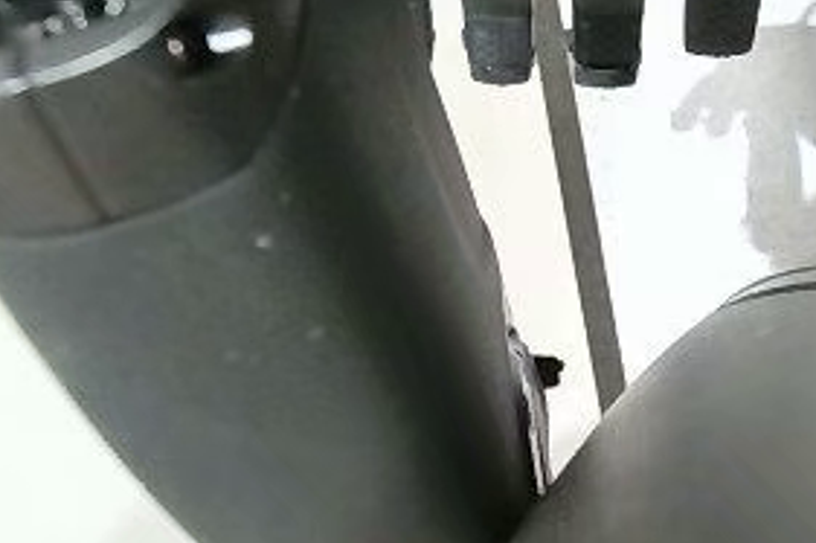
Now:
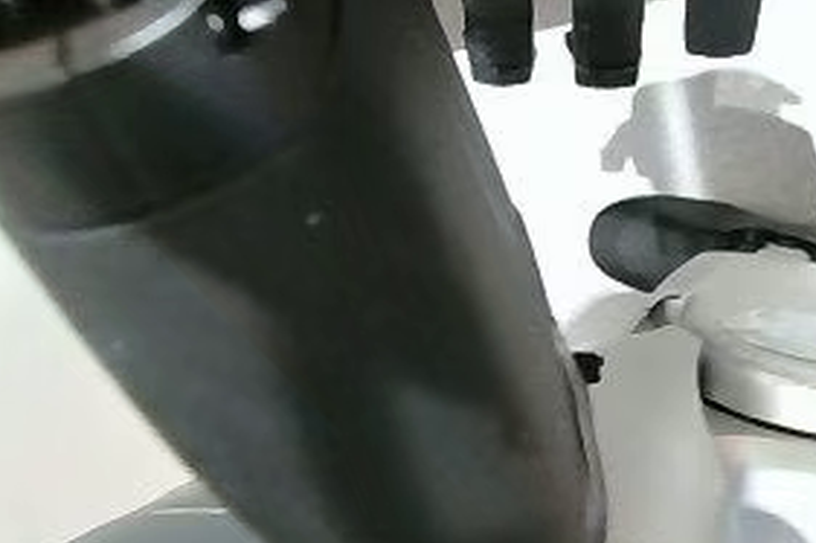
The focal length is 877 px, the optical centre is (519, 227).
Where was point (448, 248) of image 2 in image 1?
on the gripper
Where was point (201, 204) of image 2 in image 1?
on the gripper
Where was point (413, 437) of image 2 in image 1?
on the gripper
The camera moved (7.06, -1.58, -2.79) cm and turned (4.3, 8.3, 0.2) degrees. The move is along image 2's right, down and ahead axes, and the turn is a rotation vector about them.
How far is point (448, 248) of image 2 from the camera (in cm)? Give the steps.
Match in image 1: it moves with the camera, so can't triangulate
Depth by eye ≈ 6.6 cm
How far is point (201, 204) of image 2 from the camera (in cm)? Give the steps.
Match in image 1: it moves with the camera, so can't triangulate
Depth by eye ≈ 5.4 cm
